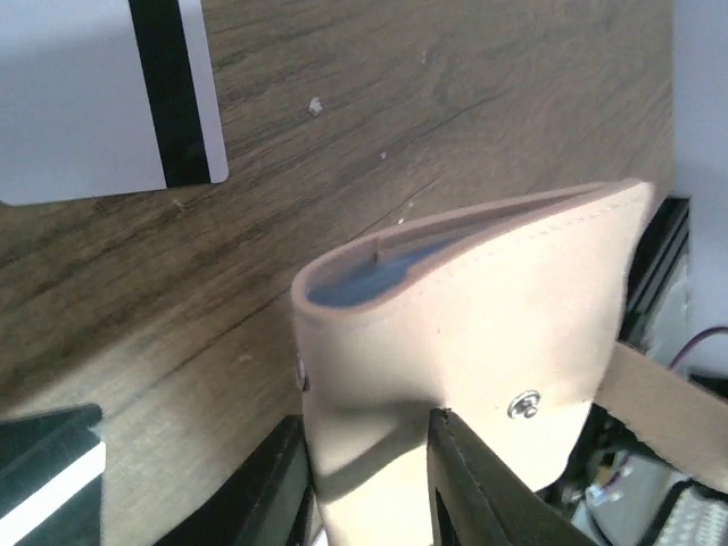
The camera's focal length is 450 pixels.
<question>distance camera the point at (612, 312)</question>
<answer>10 cm</answer>
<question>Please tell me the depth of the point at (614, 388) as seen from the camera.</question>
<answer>11 cm</answer>
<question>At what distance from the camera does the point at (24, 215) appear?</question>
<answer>10 cm</answer>
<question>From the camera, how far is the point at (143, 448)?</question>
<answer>12 cm</answer>
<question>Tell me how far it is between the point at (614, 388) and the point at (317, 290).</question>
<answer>8 cm</answer>
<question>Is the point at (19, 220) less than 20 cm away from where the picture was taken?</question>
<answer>yep</answer>
